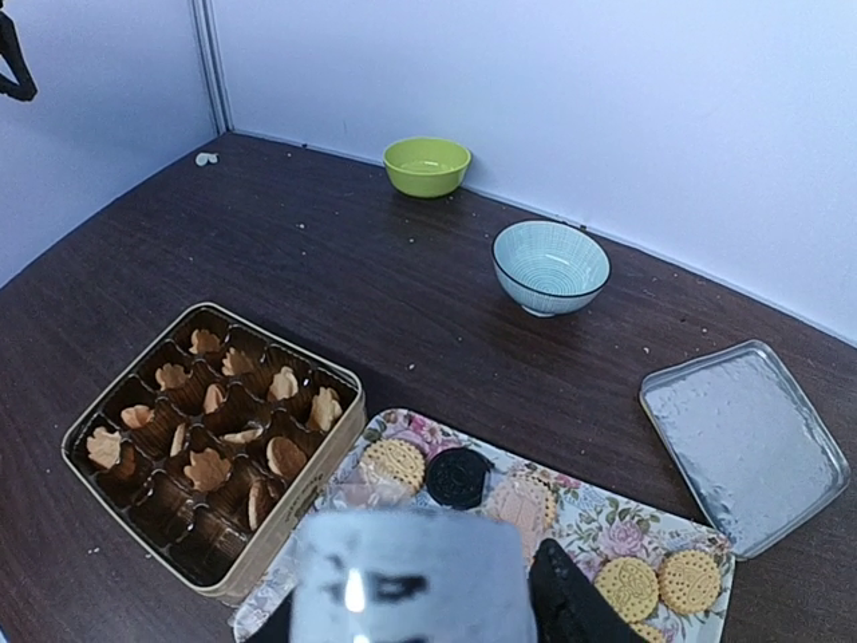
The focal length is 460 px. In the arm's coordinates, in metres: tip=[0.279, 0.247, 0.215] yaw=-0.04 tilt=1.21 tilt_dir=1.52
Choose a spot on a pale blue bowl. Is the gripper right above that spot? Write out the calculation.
Pale blue bowl: pixel (552, 267)
Going straight down, the gripper lands at: (435, 639)
Error right in the picture ≈ 0.119 m
Error up in the picture ≈ 0.330 m
Picture right, in the arm's axes = (cos(yaw), sin(yaw)) = (cos(-0.04), sin(-0.04)) = (0.999, -0.040)
Picture up, in the arm's axes = (-sin(yaw), cos(yaw)) = (0.040, 0.999)
Move = error right × picture right + error up × picture up = 0.119 × (0.999, -0.040) + 0.330 × (0.040, 0.999) = (0.132, 0.325) m
New position = tip + move = (0.279, 0.247) + (0.132, 0.325) = (0.411, 0.572) m
Distance to move = √(0.132² + 0.325²) = 0.351 m
Lined up (within 0.02 m)? 0.351 ≥ 0.02, so no
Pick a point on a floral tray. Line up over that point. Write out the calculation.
Floral tray: pixel (599, 525)
Going straight down, the gripper lands at: (435, 639)
Error right in the picture ≈ 0.117 m
Error up in the picture ≈ 0.074 m
Picture right, in the arm's axes = (cos(yaw), sin(yaw)) = (cos(-0.04), sin(-0.04)) = (0.999, -0.040)
Picture up, in the arm's axes = (-sin(yaw), cos(yaw)) = (0.040, 0.999)
Move = error right × picture right + error up × picture up = 0.117 × (0.999, -0.040) + 0.074 × (0.040, 0.999) = (0.120, 0.069) m
New position = tip + move = (0.279, 0.247) + (0.120, 0.069) = (0.399, 0.316) m
Distance to move = √(0.120² + 0.069²) = 0.138 m
Lined up before moving (within 0.02 m)? 0.138 ≥ 0.02, so no
